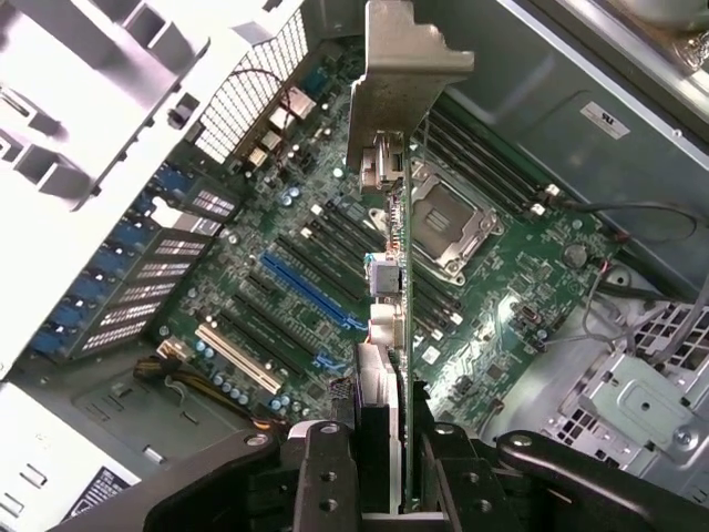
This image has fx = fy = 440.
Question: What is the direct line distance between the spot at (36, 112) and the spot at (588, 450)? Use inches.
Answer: 21.2 in

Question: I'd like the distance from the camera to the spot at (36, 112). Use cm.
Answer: 36.5 cm

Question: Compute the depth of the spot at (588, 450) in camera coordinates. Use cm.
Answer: 35.0 cm

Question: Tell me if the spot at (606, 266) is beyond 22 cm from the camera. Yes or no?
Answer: yes

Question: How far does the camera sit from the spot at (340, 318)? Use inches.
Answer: 14.6 in

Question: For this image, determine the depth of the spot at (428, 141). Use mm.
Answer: 376 mm

